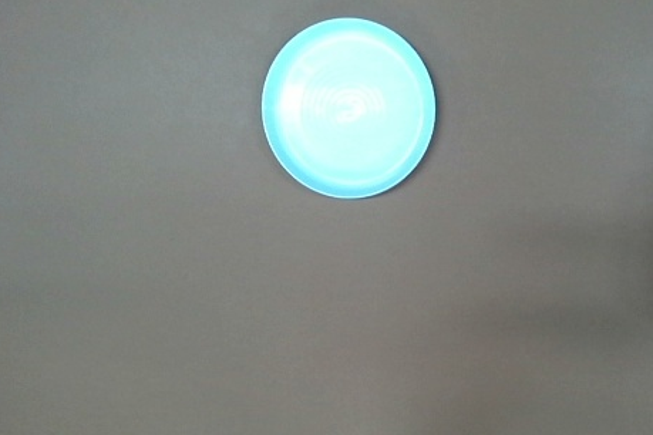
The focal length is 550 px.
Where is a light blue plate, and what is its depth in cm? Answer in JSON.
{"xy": [350, 111], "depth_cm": 59.2}
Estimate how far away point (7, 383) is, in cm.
69.1
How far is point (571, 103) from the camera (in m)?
0.587
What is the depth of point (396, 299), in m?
0.644
